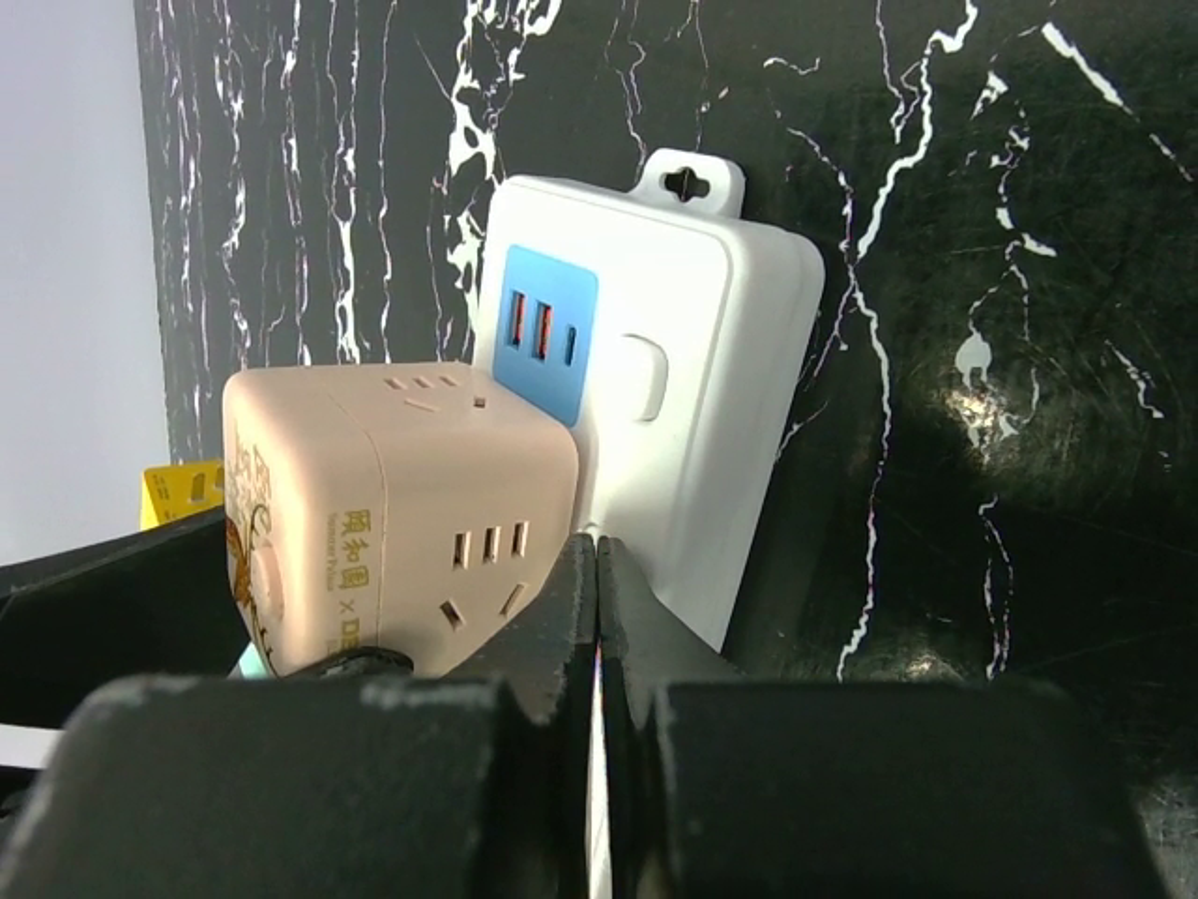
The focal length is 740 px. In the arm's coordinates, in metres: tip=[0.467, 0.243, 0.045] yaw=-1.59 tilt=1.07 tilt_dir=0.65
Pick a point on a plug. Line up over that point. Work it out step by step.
Plug: pixel (401, 495)
Where the gripper would land: (712, 528)
Error right in the picture ≈ -0.006 m
Error up in the picture ≈ 0.016 m
Picture right, in the arm's axes = (cos(yaw), sin(yaw)) = (cos(-1.59), sin(-1.59)) = (-0.019, -1.000)
Picture up, in the arm's axes = (-sin(yaw), cos(yaw)) = (1.000, -0.019)
Move = error right * picture right + error up * picture up = -0.006 * (-0.019, -1.000) + 0.016 * (1.000, -0.019) = (0.016, 0.006) m
New position = tip + move = (0.467, 0.243) + (0.016, 0.006) = (0.483, 0.249) m
Length of the move = sqrt(0.016^2 + 0.006^2) = 0.017 m
Already lined up (within 0.02 m)? 0.017 < 0.02, so yes
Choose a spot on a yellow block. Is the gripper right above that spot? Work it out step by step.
Yellow block: pixel (176, 491)
Where the gripper would land: (712, 528)
Error right in the picture ≈ -0.357 m
Error up in the picture ≈ -0.028 m, ignoring height (the point only appears above the landing spot because of the viewpoint)
Picture right, in the arm's axes = (cos(yaw), sin(yaw)) = (cos(-1.59), sin(-1.59)) = (-0.019, -1.000)
Picture up, in the arm's axes = (-sin(yaw), cos(yaw)) = (1.000, -0.019)
Move = error right * picture right + error up * picture up = -0.357 * (-0.019, -1.000) + (-0.028) * (1.000, -0.019) = (-0.021, 0.358) m
New position = tip + move = (0.467, 0.243) + (-0.021, 0.358) = (0.446, 0.601) m
Length of the move = sqrt((-0.021)^2 + 0.358^2) = 0.359 m
Lined up (within 0.02 m)? 0.359 >= 0.02, so no
